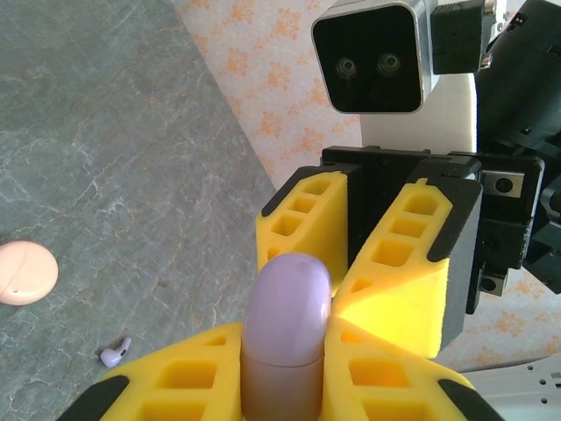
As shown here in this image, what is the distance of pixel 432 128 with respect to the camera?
0.153 meters

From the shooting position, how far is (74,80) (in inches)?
15.22

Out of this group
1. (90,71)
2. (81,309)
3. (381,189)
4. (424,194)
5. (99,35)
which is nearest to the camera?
(424,194)

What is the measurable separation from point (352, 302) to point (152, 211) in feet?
1.178

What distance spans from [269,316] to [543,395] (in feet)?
1.373

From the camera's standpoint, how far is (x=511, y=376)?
374 millimetres

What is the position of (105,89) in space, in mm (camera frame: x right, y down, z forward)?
(-210, -151, 422)

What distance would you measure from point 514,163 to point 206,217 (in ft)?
1.325

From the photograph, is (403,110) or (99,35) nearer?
(403,110)

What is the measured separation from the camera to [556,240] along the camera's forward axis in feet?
0.655

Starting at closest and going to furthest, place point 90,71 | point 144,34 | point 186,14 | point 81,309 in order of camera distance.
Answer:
point 81,309, point 90,71, point 144,34, point 186,14

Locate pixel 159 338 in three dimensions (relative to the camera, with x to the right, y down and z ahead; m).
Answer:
(-0.122, 0.133, 0.356)

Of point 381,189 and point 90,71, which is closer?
point 381,189

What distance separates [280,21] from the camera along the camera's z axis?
2.088ft

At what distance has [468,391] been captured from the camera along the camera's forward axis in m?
0.058

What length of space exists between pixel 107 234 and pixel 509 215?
343mm

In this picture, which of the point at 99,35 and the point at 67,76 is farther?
the point at 99,35

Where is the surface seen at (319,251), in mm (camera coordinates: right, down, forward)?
(17, 16, 134)

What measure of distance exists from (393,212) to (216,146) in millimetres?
492

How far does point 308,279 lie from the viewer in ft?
0.270

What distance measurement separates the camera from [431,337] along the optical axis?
10.3 cm

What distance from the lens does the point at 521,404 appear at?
0.353m

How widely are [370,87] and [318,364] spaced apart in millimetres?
109
